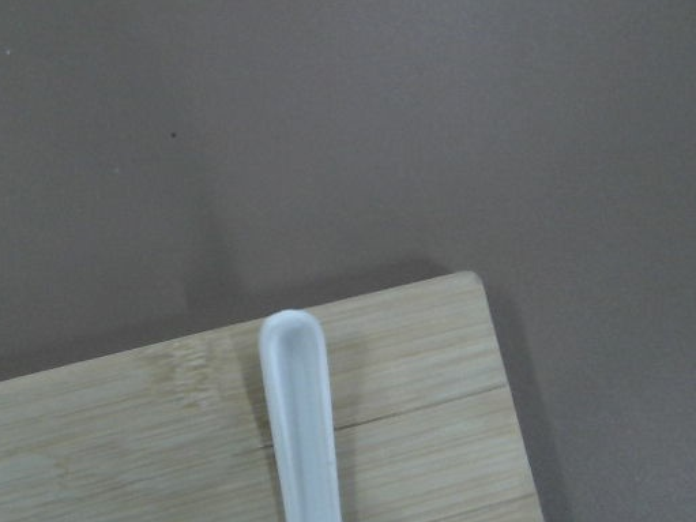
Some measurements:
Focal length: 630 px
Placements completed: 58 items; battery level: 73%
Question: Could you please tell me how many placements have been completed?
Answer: 58 items

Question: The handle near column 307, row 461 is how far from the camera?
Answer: 16 centimetres

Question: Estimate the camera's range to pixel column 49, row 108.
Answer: 18 centimetres

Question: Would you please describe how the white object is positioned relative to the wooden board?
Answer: It is lying over the board, with its rounded end near the board's edge.

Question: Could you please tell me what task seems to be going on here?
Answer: Possibly picking up or placing a utensil

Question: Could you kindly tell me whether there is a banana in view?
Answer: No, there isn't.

